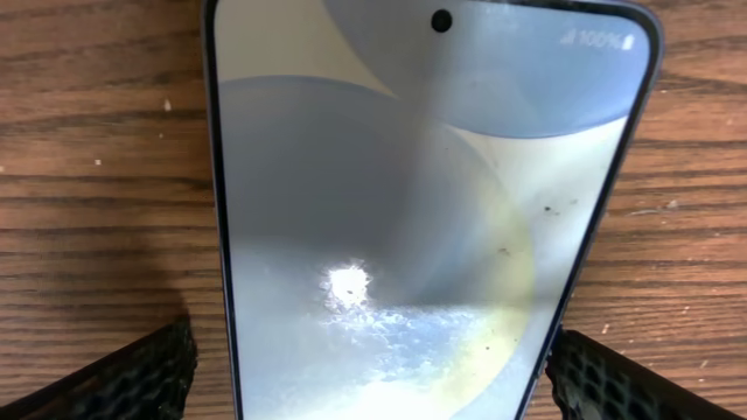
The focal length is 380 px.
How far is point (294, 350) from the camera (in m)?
0.09
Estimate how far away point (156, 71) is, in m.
0.07
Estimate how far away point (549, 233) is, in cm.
7.8
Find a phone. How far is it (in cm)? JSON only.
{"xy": [424, 120], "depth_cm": 6.7}
